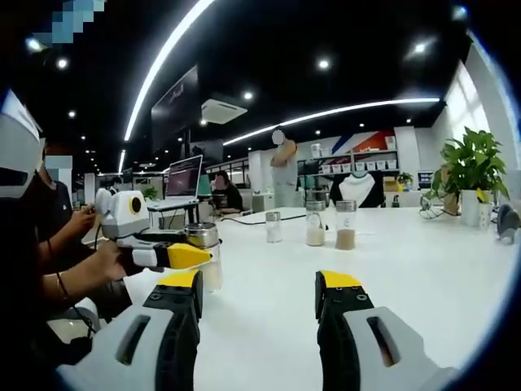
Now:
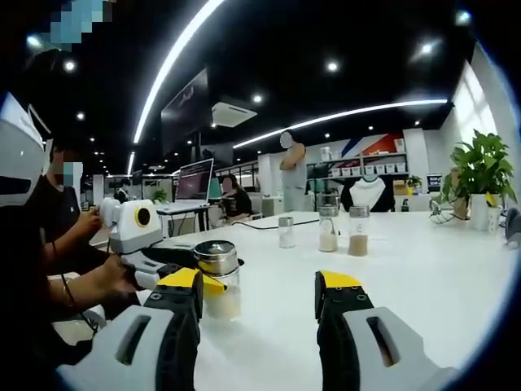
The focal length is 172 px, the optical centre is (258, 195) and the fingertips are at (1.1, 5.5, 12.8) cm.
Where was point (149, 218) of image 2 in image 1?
[140, 207]
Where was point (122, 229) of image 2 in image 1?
[118, 214]
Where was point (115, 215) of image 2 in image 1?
[110, 204]
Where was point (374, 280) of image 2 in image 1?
[366, 275]
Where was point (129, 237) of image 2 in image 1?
[123, 222]
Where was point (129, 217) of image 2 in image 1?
[124, 204]
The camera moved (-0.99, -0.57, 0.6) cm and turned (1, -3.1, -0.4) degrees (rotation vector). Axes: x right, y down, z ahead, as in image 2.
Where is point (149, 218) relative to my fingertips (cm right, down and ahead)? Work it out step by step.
In image 1: (140, 207)
Lens distortion: too large to triangulate
Estimated depth ~ 19.5 cm
Right of the camera ~ -14.7 cm
Down from the camera ~ 3.1 cm
Offset = (right, down, depth) - fingertips = (-14.7, 3.1, 19.5) - (1.1, 5.5, 12.8) = (-15.8, -2.4, 6.7) cm
If I closed now, would that point be between the fingertips? no
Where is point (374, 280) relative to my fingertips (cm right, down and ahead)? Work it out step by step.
In image 1: (366, 275)
Lens distortion: too large to triangulate
Estimated depth ~ 23.5 cm
Right of the camera ~ 21.5 cm
Down from the camera ~ 15.8 cm
Offset = (right, down, depth) - fingertips = (21.5, 15.8, 23.5) - (1.1, 5.5, 12.8) = (20.4, 10.3, 10.7) cm
If I closed now, would that point be between the fingertips? no
